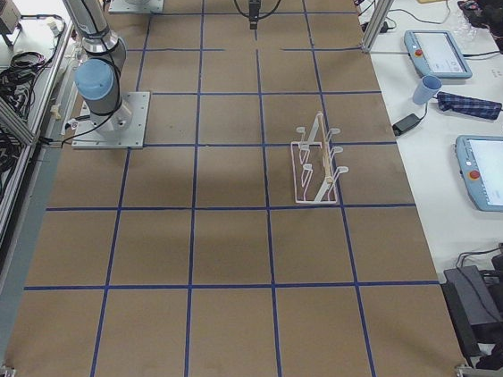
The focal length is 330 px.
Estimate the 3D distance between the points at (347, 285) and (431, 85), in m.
0.88
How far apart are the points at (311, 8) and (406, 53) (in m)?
0.48
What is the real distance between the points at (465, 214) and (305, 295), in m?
0.65
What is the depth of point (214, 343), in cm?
87.2
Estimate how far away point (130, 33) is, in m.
1.46
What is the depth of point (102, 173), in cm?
112.7
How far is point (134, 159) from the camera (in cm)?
115.4
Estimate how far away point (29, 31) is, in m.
2.45
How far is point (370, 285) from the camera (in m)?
0.94
